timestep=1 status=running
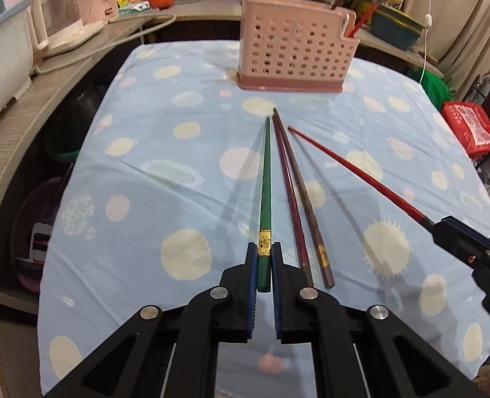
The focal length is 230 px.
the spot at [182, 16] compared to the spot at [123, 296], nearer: the spot at [123, 296]
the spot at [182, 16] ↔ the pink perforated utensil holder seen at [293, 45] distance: 467 millimeters
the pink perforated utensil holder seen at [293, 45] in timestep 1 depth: 266 millimeters
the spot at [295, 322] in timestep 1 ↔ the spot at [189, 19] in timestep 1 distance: 742 millimeters
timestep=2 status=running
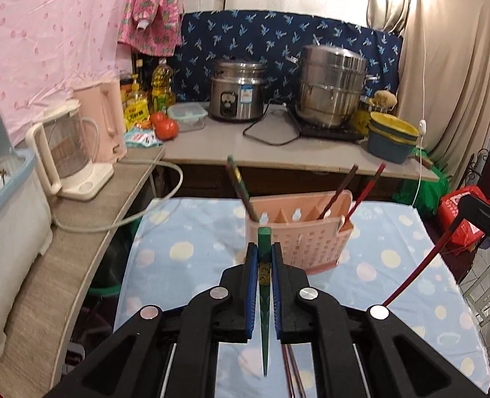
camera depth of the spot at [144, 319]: 65 millimeters
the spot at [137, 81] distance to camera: 843 millimeters
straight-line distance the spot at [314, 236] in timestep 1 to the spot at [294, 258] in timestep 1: 29 millimeters
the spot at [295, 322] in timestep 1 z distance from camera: 68 millimeters
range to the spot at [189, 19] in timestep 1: 507 millimeters
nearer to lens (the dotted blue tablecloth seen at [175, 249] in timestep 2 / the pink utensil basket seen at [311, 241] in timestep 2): the pink utensil basket
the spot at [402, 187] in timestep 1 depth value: 244 millimeters
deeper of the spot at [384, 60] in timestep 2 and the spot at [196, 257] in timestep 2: the spot at [384, 60] in timestep 2
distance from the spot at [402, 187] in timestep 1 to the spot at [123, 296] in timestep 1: 334 millimeters
